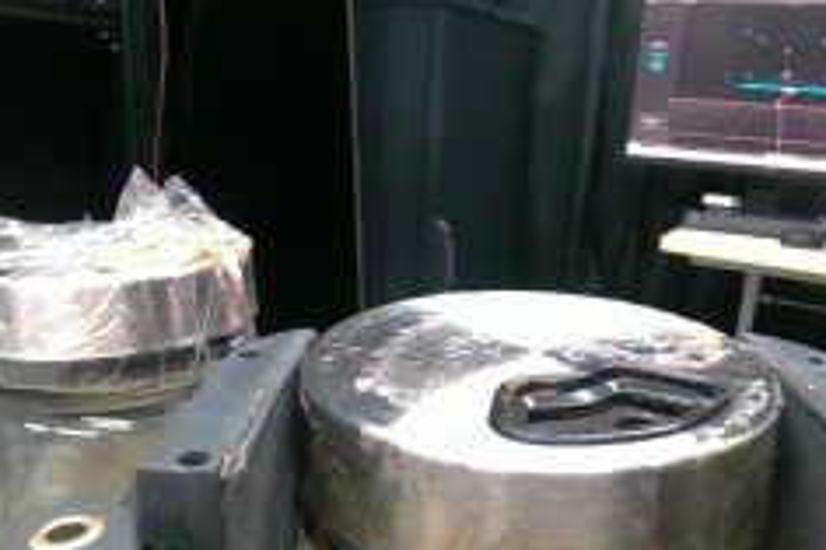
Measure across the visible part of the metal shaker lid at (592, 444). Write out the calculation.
Physical size ≈ 4.5 cm
Opposite edges: (316, 444), (771, 444)
Size in pixels = 771 − 316 = 455 px
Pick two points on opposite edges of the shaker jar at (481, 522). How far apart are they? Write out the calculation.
Physical size ≈ 4.7 cm
Opposite edges: (304, 516), (762, 533)
Size in pixels = √((762 − 304)² + (533 − 516)²) = 458 px
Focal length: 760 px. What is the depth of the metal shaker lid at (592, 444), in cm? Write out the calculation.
Depth = focal length × physical size / size in pixels = 760 × 4.5 / 455 = 7.5 cm
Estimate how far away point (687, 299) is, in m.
1.952
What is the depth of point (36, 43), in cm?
123.0
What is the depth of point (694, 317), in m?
1.954
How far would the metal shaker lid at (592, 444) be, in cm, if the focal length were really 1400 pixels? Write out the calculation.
Depth = focal length × physical size / size in pixels = 1400 × 4.5 / 455 = 13.8 cm
